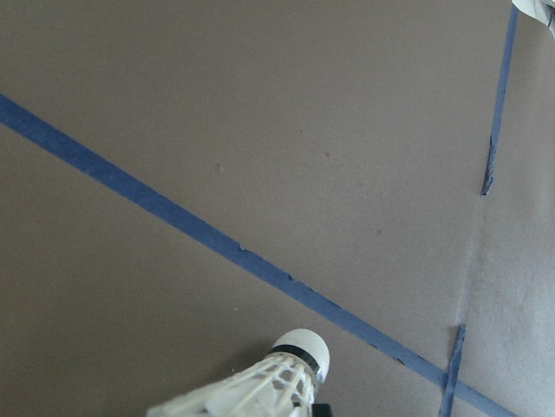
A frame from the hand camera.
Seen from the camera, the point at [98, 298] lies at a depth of 17.2 cm.
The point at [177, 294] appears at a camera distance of 18.7 cm.
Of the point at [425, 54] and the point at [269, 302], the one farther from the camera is the point at [425, 54].
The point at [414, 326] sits 26.8 cm from the camera.
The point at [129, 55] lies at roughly 19.9 cm from the camera.
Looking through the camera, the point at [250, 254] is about 21.3 cm away.
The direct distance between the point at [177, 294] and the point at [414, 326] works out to 16.2 cm.
